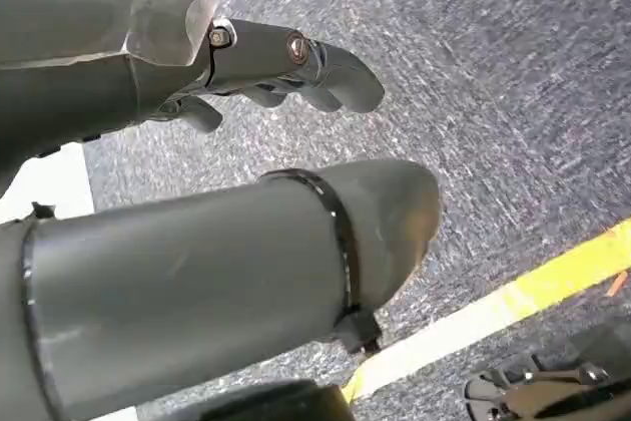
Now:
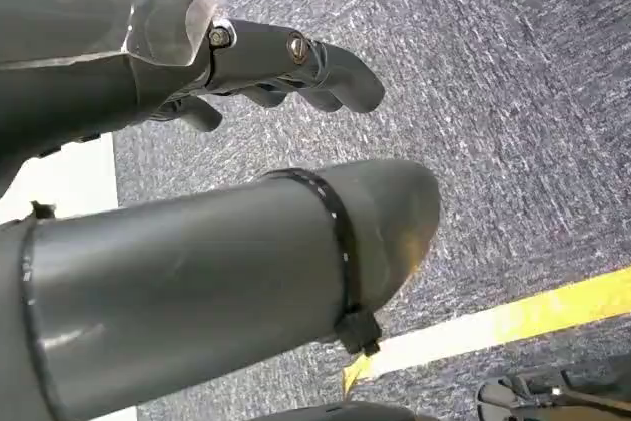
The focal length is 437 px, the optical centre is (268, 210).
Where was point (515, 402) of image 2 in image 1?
[497, 393]
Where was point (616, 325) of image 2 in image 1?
[572, 304]
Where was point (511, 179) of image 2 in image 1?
[459, 186]
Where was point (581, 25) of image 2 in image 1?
[492, 42]
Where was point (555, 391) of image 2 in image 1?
[527, 375]
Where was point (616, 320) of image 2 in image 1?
[571, 299]
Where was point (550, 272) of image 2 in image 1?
[507, 265]
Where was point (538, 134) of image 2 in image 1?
[474, 142]
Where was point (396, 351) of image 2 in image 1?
[384, 366]
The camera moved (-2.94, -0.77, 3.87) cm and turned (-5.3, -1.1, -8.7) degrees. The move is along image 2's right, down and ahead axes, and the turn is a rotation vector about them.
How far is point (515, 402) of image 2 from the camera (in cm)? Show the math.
Same point in image 1: (497, 393)
Lens distortion: small
Without the rotation = (497, 393) rotated by (5.3, 1.1, 8.7) degrees = (472, 380)
Disparity in x = 472 - 515 = -43 px
Pixels from centre = 472 - 268 = 204 px
Depth = (focal length × move right - pixels from centre × move ahead) / disparity = (437 × (-2.94) - 204 × 3.87) / (-43) = (-1284.78 - 789.48) / (-43) = -2074.26 / (-43) = 48.2 cm
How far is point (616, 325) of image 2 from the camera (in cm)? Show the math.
Same point in image 1: (572, 304)
Lens distortion: small
Without the rotation = (572, 304) rotated by (5.3, 1.1, 8.7) degrees = (564, 308)
Disparity in x = 564 - 616 = -52 px
Pixels from centre = 564 - 268 = 296 px
Depth = (focal length × move right - pixels from centre × move ahead) / disparity = (437 × (-2.94) - 296 × 3.87) / (-52) = (-1284.78 - 1145.52) / (-52) = -2430.3 / (-52) = 46.7 cm
